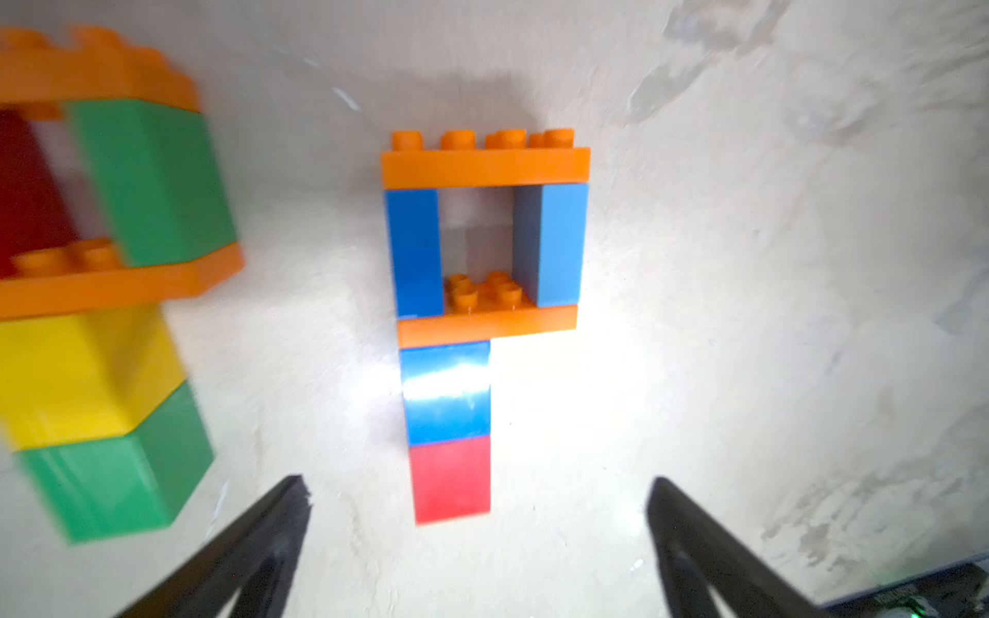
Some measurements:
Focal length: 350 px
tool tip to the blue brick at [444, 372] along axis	3.4 cm
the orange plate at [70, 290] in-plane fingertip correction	10.6 cm left and 5.0 cm up
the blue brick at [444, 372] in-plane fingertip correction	1.2 cm left and 1.3 cm up
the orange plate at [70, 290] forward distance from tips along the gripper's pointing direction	1.9 cm
